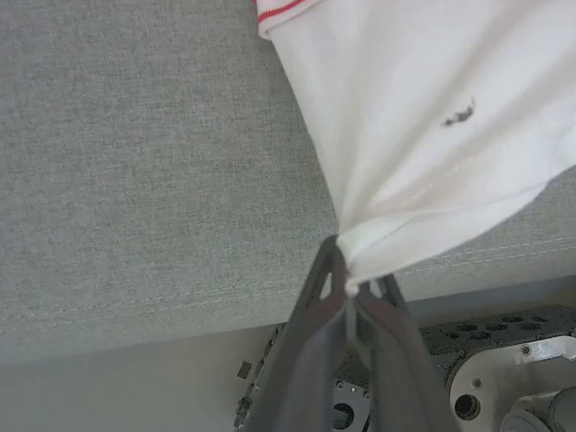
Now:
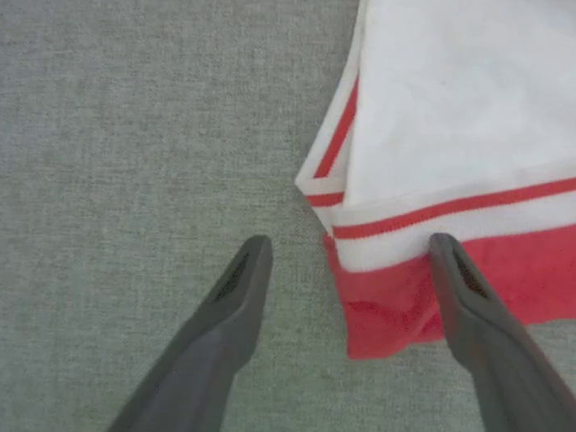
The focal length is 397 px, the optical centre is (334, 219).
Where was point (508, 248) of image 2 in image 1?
out of view
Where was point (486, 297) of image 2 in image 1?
on the gripper
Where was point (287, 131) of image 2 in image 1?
out of view
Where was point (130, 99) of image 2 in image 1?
out of view
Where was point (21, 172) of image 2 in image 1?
out of view
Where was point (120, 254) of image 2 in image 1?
out of view
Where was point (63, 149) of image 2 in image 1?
out of view
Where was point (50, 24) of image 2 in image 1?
out of view
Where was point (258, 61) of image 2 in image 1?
out of view
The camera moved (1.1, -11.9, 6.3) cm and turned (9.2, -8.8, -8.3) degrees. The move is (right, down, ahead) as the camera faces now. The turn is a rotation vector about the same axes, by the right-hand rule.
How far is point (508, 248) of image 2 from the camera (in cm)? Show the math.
Match in image 1: out of view, so can't triangulate
Depth: about 10.9 cm
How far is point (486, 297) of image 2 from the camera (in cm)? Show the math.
Match in image 1: it moves with the camera, so can't triangulate
Depth: about 8.3 cm
